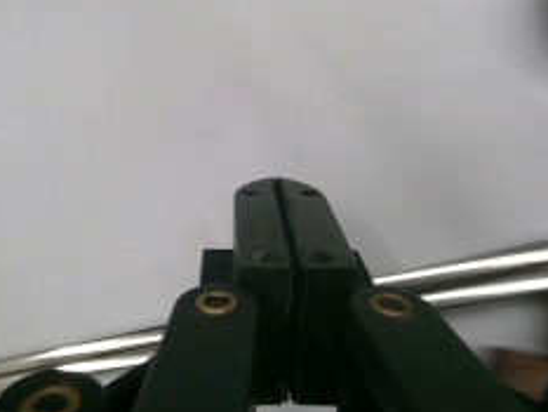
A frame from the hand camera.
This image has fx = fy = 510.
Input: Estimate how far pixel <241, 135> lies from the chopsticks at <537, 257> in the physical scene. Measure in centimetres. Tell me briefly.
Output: That's roughly 8.5 cm.
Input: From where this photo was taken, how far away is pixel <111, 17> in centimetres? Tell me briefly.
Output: Somewhere near 17.9 cm.
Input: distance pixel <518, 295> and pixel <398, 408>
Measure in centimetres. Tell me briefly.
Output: Straight line: 8.8 cm.
